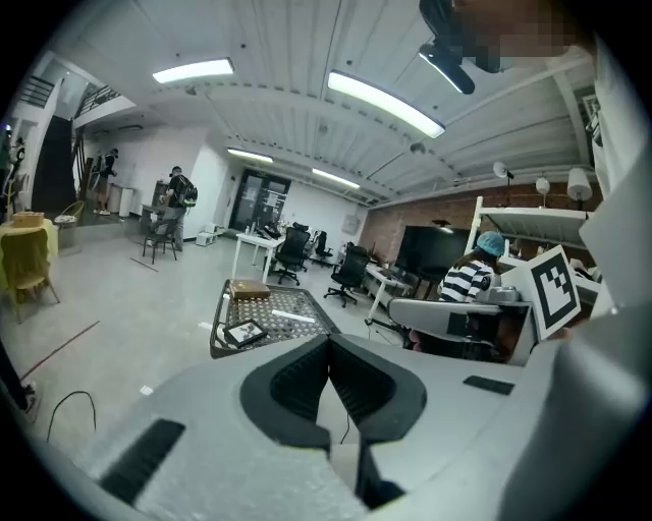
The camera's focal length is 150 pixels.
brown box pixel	<249, 289>
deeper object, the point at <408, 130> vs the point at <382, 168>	The point at <382, 168>
